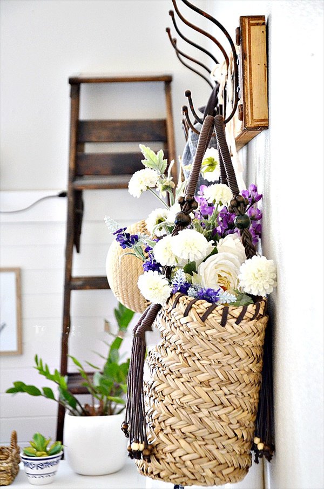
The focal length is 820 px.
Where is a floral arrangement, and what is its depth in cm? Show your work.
Pixel: (199, 242)
Edge pixels: (136, 172), (254, 300)
Span in pixels = √((254 − 136)² + (300 − 172)²) = 174 px
True span ≈ 25.5 cm
Depth = focal length × true span / span in pixels = 820 × 25.5 / 174 = 120.2 cm
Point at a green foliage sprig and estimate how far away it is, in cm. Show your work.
Pixel: (94, 384)
Edge pixels: (8, 393), (128, 359)
Span in pixels = √((128 − 8)² + (393 − 359)²) = 125 px
True span ≈ 32.5 cm
Depth = focal length × true span / span in pixels = 820 × 32.5 / 125 = 213.2 cm
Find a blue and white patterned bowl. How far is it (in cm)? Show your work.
Pixel: (41, 468)
Edge pixels: (25, 471), (58, 464)
Span in pixels = √((58 − 25)² + (471 − 464)²) = 34 px
True span ≈ 8.3 cm
Depth = focal length × true span / span in pixels = 820 × 8.3 / 34 = 200.2 cm
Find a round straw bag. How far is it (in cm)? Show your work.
Pixel: (198, 372)
Edge pixels: (187, 483), (222, 119)
Span in pixels = √((222 − 187)² + (483 − 119)²) = 366 px
True span ≈ 51.5 cm
Depth = focal length × true span / span in pixels = 820 × 51.5 / 366 = 115.4 cm
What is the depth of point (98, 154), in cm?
226.9
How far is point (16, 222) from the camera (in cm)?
234.2
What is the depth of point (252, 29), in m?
1.250
